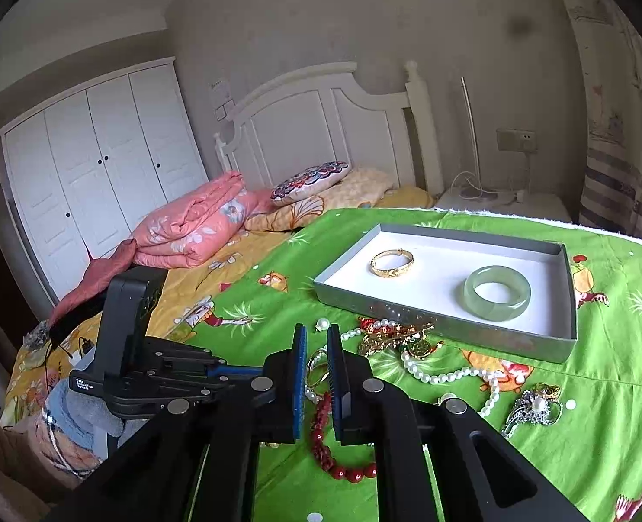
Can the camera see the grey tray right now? yes
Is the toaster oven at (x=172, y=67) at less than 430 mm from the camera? I can't see the toaster oven here.
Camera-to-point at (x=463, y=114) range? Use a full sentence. The point at (x=463, y=114) has a depth from the camera of 843 mm.
